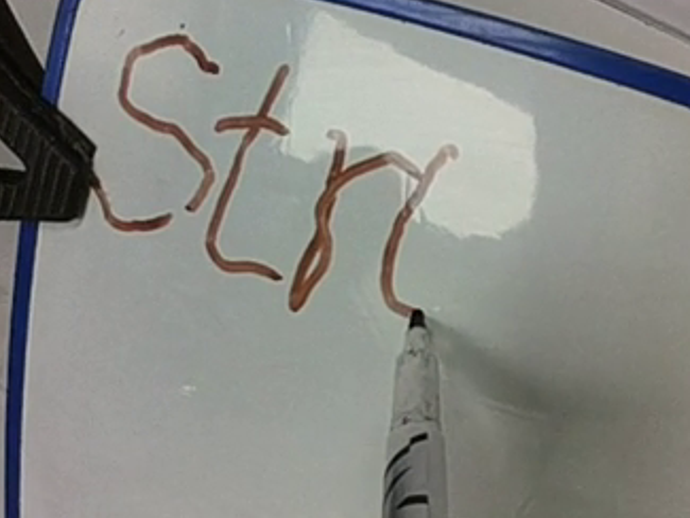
If you measured from the camera, would the spot at 257,455 or the spot at 659,436 be closer? the spot at 659,436
Camera-to-spot at 234,228 range? A rough figure will do. around 15 cm
How far is the spot at 85,228 from the spot at 372,298? A rough figure will do. around 7 cm
Please tell me the depth of the spot at 372,298 as seen from the camera. A rough figure will do. around 15 cm
